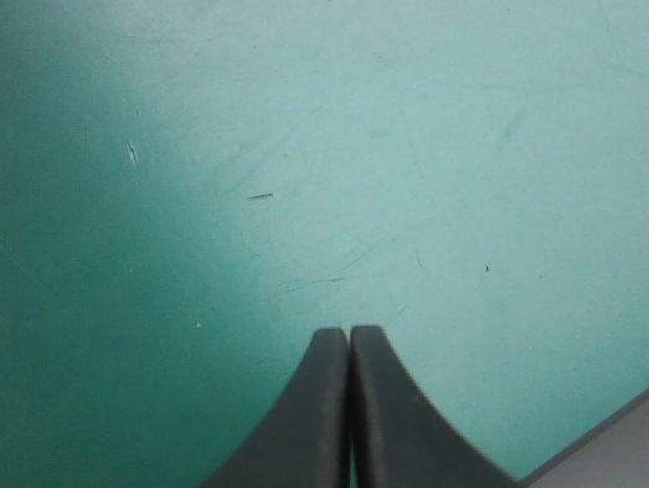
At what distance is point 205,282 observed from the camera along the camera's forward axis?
0.214 m

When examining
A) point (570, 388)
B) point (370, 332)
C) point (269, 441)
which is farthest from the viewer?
point (570, 388)

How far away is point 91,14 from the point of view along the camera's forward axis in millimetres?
240

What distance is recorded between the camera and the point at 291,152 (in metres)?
0.225

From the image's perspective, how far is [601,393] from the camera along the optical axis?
0.667ft

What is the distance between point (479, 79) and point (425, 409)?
0.175 meters

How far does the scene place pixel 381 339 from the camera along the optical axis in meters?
0.109

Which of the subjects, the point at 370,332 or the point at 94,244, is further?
the point at 94,244

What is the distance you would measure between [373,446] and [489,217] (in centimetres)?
15.4

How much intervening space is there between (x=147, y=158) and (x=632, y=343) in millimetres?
182

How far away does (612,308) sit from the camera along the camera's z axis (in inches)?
8.25

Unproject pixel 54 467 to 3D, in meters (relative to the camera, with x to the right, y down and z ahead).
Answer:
(-0.085, 0.070, 0.201)

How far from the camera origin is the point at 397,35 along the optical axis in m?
0.236

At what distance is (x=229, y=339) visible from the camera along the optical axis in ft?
0.688

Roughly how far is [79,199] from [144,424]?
0.082 meters

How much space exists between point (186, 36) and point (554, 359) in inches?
7.11

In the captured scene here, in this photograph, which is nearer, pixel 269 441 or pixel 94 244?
pixel 269 441

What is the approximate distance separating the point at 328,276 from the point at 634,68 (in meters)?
0.144

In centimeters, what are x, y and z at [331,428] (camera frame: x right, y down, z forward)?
(0.1, 2.4, 8.3)

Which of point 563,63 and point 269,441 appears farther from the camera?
point 563,63

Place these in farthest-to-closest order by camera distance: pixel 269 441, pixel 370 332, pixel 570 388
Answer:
pixel 570 388 > pixel 370 332 > pixel 269 441

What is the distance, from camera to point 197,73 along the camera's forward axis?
9.19 inches

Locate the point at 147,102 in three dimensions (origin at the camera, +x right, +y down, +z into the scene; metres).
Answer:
(-0.067, -0.054, 0.231)
